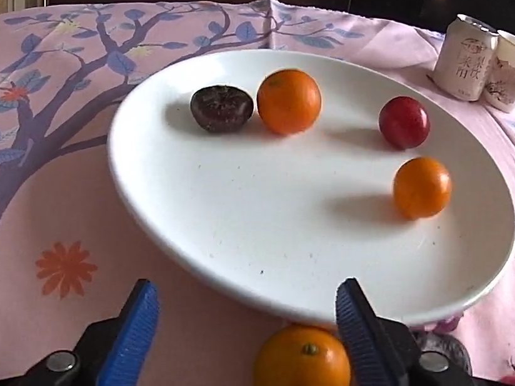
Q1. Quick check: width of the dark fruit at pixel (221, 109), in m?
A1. I'd say 0.042 m.

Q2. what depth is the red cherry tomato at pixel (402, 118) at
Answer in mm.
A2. It's 258 mm away.

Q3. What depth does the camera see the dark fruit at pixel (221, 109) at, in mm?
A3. Its depth is about 247 mm.

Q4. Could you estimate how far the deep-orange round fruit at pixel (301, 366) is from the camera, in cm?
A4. Around 11.9 cm.

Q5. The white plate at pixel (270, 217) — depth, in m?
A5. It's roughly 0.211 m from the lens.

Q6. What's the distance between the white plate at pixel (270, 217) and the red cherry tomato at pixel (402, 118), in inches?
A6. That's roughly 5.0 in.

